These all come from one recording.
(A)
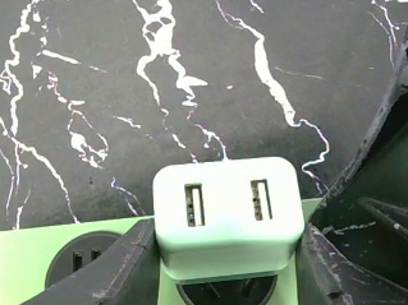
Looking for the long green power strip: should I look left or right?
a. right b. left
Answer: b.
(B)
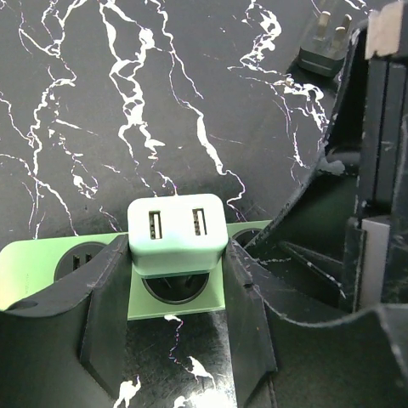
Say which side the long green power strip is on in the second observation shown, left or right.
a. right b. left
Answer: b.
